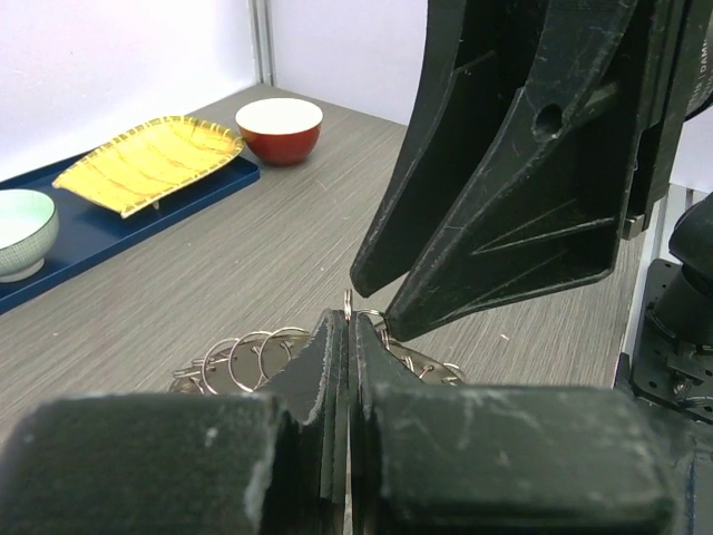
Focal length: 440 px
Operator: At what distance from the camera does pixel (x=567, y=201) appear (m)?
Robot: 0.144 m
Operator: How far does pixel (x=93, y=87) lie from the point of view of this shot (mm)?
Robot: 611 mm
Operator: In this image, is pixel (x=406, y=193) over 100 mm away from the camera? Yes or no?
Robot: yes
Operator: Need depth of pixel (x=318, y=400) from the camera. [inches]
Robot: 3.0 in
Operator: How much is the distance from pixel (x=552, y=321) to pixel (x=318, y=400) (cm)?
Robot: 39.5 cm
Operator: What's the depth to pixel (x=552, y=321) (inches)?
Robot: 16.5 in
